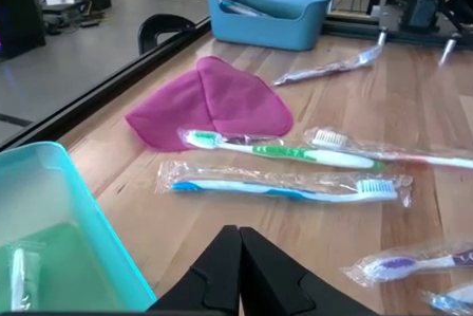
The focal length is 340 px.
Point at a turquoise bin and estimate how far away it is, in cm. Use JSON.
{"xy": [288, 31], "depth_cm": 55.1}
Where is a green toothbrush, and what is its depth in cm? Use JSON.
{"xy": [207, 140], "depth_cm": 34.0}
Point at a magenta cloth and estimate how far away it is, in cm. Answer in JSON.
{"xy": [219, 99], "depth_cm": 41.0}
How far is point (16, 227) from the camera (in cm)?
25.3
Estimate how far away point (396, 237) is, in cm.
25.3
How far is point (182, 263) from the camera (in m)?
0.24
